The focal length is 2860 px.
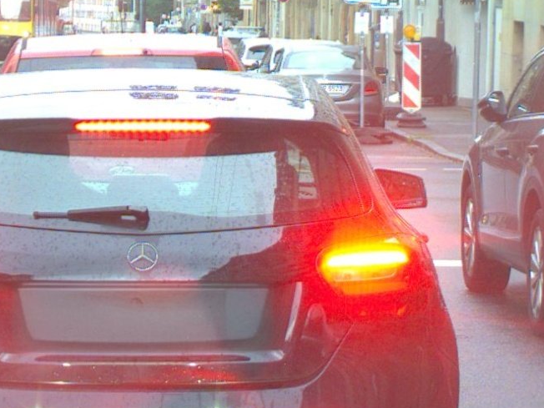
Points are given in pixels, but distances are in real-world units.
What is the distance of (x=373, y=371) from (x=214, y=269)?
0.50 metres

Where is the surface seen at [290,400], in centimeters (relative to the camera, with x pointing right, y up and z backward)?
(5, -51, -758)

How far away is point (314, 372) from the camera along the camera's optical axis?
758 cm

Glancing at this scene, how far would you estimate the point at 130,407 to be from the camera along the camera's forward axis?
298 inches

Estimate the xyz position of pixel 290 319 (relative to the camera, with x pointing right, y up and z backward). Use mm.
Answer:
(49, -306, -7590)

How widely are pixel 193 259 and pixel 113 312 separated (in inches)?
9.9

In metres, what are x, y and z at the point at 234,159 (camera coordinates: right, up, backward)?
(-0.10, 0.12, -7.69)

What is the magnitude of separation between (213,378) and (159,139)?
676 millimetres

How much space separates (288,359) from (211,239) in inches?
15.7

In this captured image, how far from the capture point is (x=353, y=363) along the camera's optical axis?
7656 mm

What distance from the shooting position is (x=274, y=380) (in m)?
7.65

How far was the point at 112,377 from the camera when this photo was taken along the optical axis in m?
7.57

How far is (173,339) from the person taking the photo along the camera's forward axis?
761 cm

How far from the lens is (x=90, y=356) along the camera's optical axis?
7587 millimetres

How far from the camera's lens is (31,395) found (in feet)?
25.0

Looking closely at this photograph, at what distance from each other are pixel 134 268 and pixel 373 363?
69 cm

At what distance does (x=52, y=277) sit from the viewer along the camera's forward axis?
7.61m

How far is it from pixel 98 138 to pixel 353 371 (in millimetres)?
925
